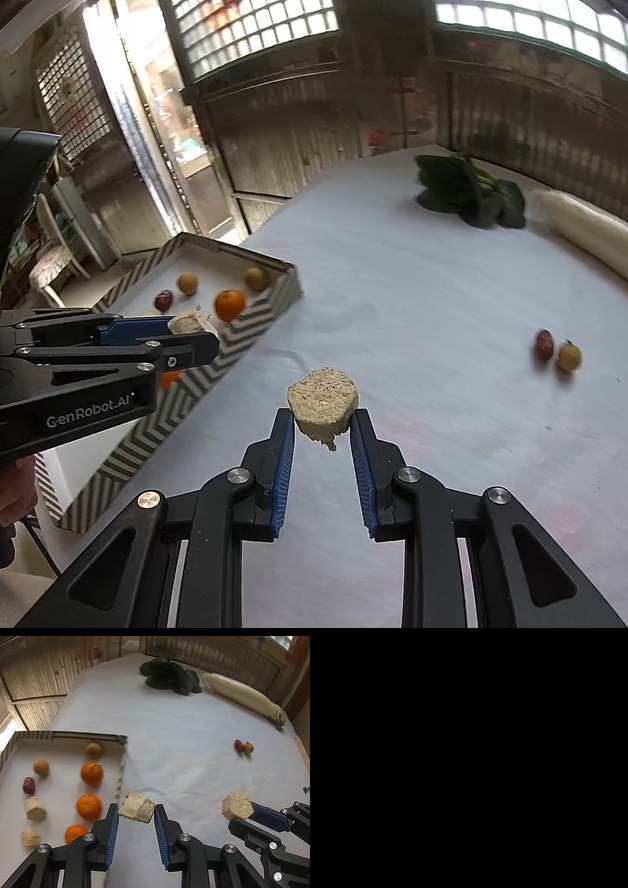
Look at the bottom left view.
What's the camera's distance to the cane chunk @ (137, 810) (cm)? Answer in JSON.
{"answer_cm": 10.5}
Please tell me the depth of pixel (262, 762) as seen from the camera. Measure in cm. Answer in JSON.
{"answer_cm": 29.6}
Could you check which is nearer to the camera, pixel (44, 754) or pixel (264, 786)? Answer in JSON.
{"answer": "pixel (44, 754)"}
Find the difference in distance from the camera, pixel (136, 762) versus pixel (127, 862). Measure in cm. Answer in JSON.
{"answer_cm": 8.3}
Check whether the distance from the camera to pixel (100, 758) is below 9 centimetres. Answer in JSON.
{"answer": false}
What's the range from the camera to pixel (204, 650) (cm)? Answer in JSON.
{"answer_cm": 46.3}
